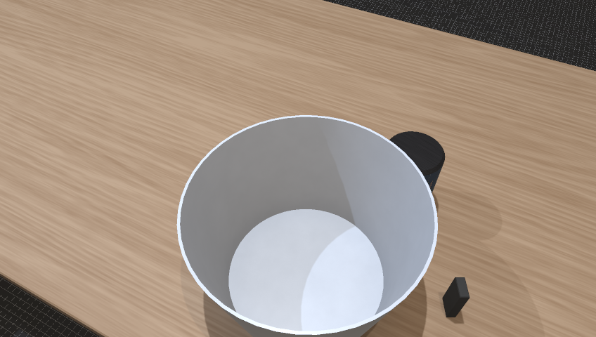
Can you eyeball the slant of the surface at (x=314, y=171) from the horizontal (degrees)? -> about 80°
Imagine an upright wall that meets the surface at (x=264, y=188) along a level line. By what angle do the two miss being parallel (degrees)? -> about 10°
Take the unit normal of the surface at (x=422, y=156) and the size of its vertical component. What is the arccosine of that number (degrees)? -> about 0°
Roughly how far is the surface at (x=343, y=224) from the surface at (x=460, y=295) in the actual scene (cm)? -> about 18.2cm
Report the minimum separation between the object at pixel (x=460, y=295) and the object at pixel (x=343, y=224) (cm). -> about 5.9cm
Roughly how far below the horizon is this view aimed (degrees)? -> about 51°
